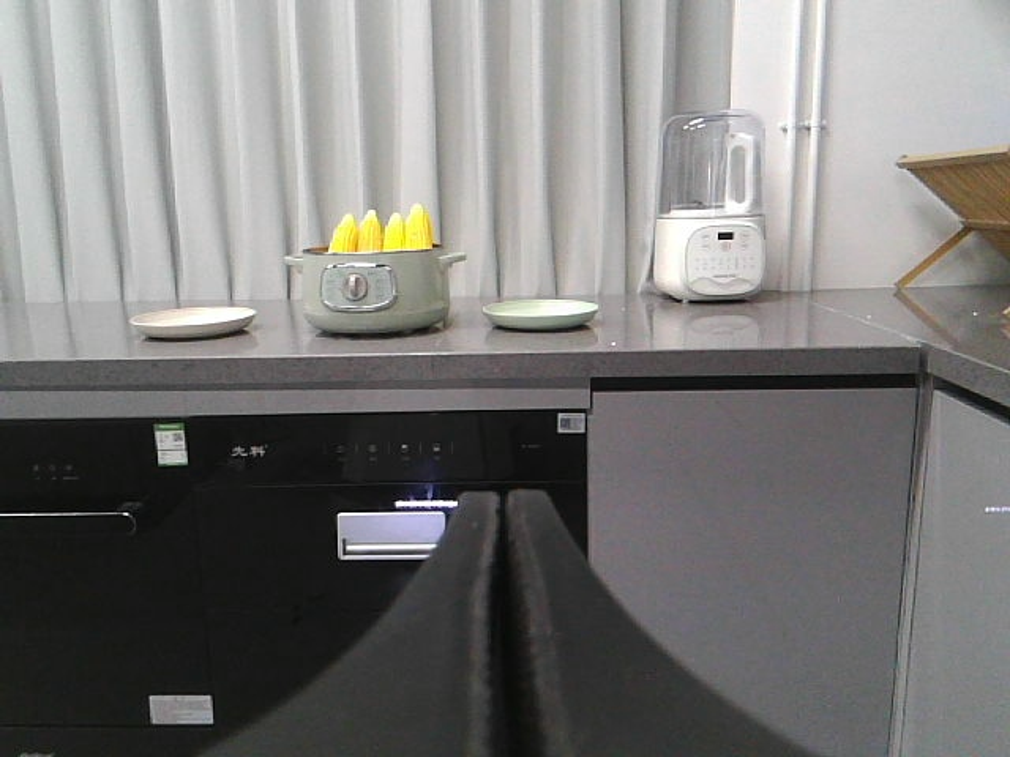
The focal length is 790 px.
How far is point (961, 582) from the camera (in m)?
1.020
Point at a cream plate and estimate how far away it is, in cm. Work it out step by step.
Position in the image: (513, 314)
Opposite edges: (486, 315), (592, 315)
Size in the image = 592 - 486 = 106 px
Actual size: about 17.0 cm
Distance from the camera = focal length * actual size / size in the image = 790 * 17.0 / 106 = 126.7 cm
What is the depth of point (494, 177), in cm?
165.9
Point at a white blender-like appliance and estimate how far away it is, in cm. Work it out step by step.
Position in the image: (710, 220)
Opposite edges: (658, 205), (761, 205)
Size in the image = 761 - 658 = 103 px
Actual size: about 19.0 cm
Distance from the camera = focal length * actual size / size in the image = 790 * 19.0 / 103 = 145.7 cm
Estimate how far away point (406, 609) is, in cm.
8.3
